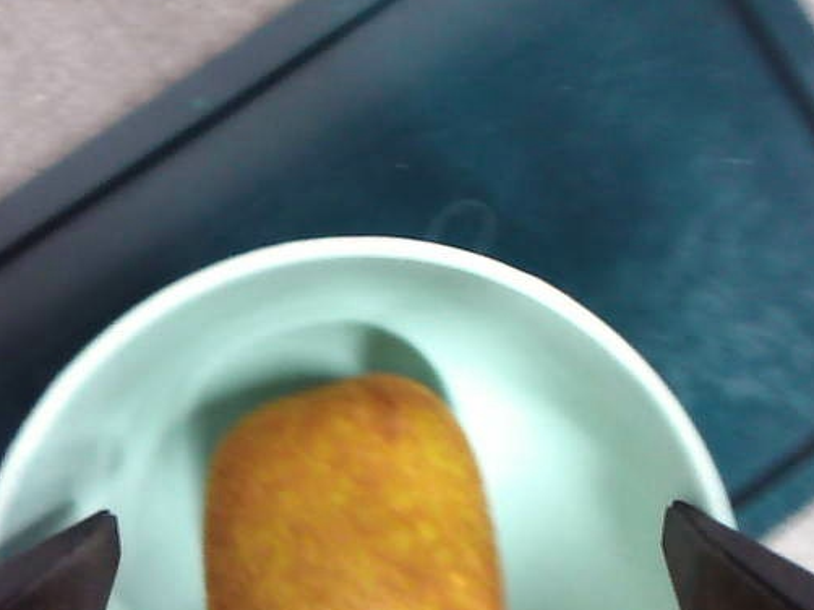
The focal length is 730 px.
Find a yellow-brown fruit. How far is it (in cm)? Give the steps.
Location: (352, 552)
Edge pixels: (205, 555), (496, 555)
Size in the image = 496 - 205 = 291 px
Actual size ≈ 5.4 cm
Distance from the camera = focal length × actual size / size in the image = 730 × 5.4 / 291 = 13.5 cm
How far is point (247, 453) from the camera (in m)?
0.135
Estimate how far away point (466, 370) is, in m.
0.170
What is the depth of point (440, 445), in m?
0.137
